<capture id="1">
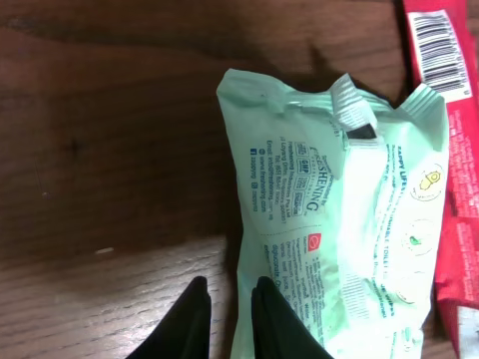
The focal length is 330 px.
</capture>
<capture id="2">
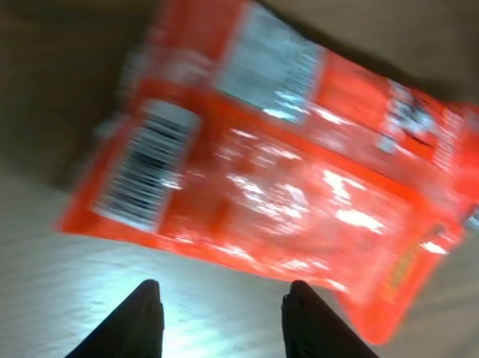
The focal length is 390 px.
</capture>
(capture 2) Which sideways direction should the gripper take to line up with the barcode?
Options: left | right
left

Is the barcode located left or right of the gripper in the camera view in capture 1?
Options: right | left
right

